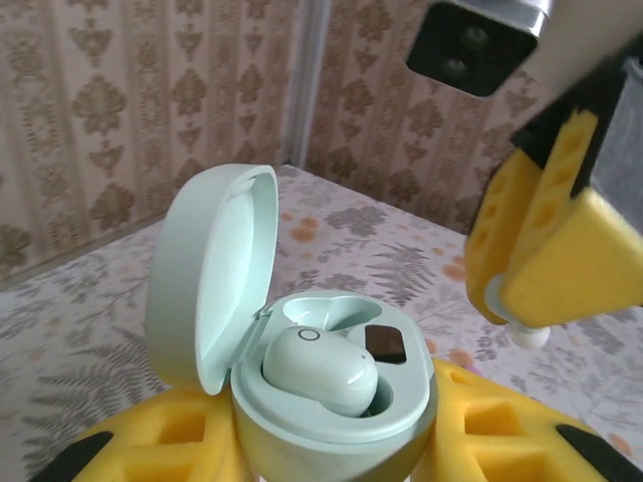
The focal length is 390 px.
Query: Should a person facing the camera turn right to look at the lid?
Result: Yes
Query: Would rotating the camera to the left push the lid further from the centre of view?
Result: No
